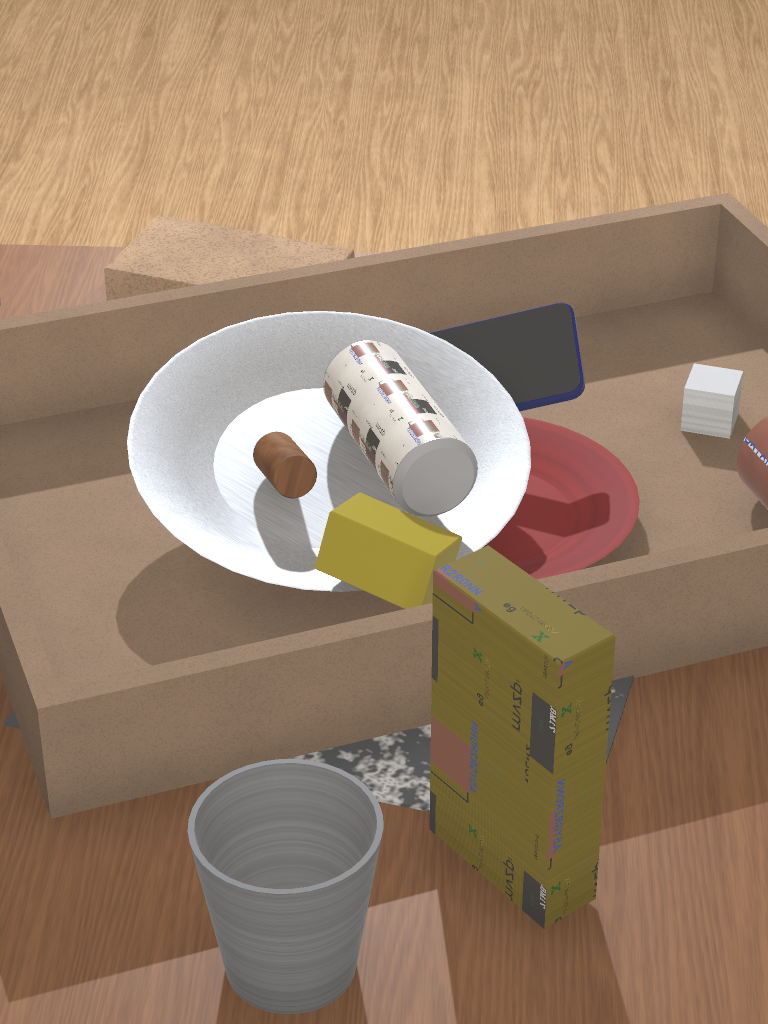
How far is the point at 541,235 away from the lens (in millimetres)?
1508

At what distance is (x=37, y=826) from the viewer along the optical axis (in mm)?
1123

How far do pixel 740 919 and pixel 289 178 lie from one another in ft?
8.832

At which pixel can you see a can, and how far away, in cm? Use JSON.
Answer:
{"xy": [400, 428], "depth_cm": 125.4}

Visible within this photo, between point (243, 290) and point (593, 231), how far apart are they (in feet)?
0.850

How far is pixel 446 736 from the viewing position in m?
1.067

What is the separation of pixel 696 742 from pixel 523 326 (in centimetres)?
33.2

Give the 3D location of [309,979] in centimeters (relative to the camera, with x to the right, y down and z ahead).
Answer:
(-3.5, 21.8, 100.0)

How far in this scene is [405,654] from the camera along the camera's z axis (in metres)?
1.152

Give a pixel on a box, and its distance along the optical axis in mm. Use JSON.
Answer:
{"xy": [385, 550], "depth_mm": 1197}

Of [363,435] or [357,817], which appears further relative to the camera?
[363,435]

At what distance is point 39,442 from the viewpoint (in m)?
1.421

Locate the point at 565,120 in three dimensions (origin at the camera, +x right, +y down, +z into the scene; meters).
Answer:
(0.323, -0.696, 3.815)

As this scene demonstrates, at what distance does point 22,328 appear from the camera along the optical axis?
1405 mm

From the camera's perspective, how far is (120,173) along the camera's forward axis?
11.950 feet

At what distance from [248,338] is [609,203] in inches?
88.41

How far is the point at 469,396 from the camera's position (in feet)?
4.477

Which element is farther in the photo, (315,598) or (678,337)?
(678,337)

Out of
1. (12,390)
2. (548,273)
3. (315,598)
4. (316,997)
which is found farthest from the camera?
(548,273)
